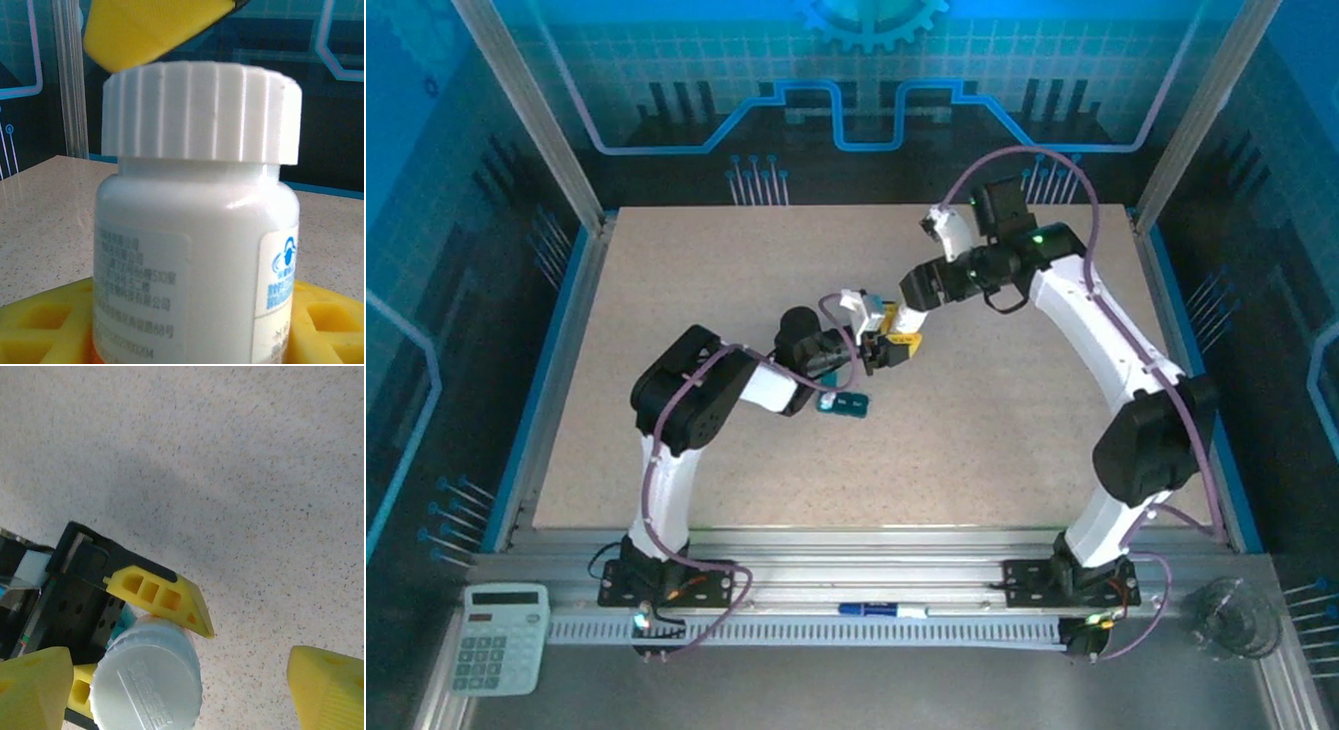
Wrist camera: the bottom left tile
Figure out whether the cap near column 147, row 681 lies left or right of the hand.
left
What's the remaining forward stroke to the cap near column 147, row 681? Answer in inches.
0.3
